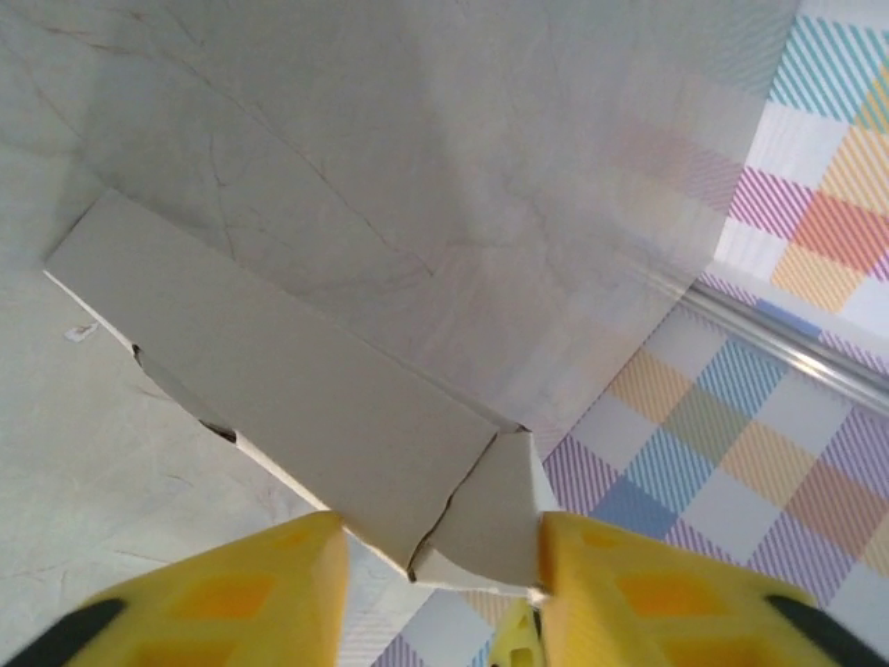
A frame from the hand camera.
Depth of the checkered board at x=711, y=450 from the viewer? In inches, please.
29.0 inches
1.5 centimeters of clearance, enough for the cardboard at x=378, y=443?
no
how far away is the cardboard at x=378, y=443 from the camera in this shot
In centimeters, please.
9.5 centimeters
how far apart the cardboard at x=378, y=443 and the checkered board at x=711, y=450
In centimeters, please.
76.0 centimeters
